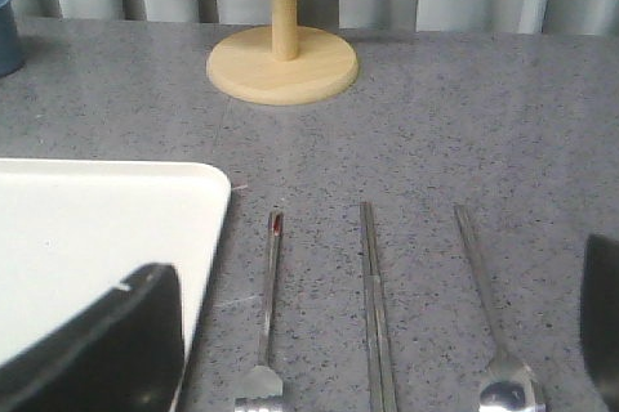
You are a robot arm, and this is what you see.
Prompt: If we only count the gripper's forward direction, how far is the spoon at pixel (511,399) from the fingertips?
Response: Approximately 0.174 m.

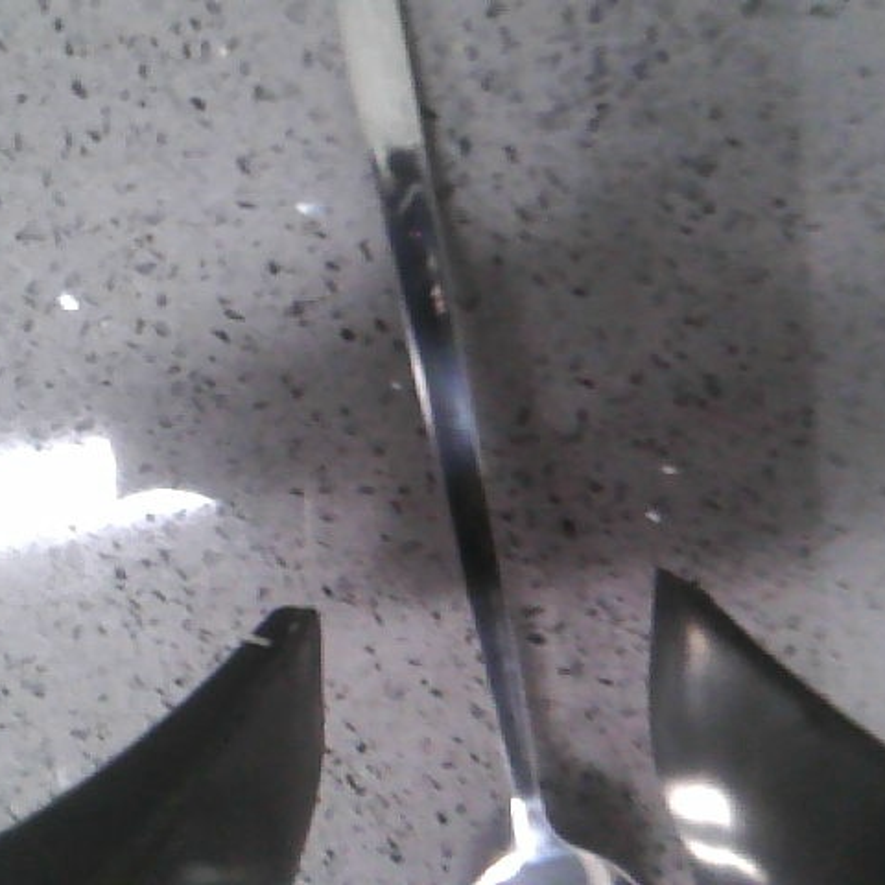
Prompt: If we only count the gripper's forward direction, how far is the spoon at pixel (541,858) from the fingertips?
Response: Approximately 0.030 m.

